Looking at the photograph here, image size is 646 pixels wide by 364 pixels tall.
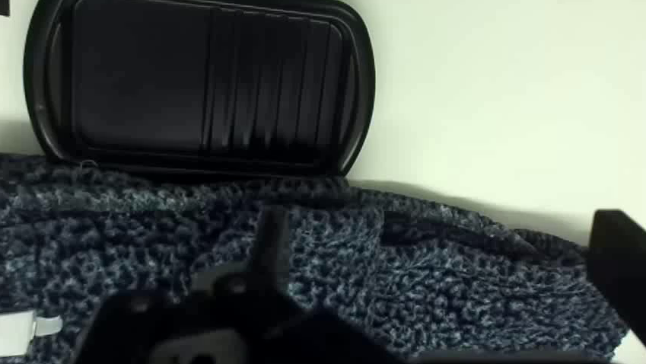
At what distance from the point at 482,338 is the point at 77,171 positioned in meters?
0.372

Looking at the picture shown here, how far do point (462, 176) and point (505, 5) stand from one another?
0.154 metres

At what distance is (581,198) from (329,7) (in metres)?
0.308

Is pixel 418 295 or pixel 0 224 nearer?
pixel 0 224

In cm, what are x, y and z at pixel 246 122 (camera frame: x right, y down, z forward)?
(-6.3, -5.0, 45.9)

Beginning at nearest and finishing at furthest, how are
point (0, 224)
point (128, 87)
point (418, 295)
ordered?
1. point (0, 224)
2. point (128, 87)
3. point (418, 295)

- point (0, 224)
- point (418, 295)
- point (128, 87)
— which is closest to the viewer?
point (0, 224)

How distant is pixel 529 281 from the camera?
0.484 meters

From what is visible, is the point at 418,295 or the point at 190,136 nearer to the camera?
the point at 190,136

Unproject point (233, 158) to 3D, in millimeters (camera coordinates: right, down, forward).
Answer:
(-75, -20, 466)

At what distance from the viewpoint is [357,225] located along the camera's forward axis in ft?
1.324

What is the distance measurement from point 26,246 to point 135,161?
3.94 inches

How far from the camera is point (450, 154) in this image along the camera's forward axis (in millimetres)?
503

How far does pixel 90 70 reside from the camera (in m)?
0.429

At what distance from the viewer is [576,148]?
0.521m

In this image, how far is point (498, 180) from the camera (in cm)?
51.9

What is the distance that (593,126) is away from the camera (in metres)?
0.517

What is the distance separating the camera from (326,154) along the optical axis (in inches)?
18.42

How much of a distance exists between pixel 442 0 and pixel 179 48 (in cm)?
21.8

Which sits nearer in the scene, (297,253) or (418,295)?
(297,253)

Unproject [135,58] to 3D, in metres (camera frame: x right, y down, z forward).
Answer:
(-0.145, -0.096, 0.430)

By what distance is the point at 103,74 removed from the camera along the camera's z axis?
0.431 metres

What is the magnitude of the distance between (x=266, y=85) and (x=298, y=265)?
0.150m
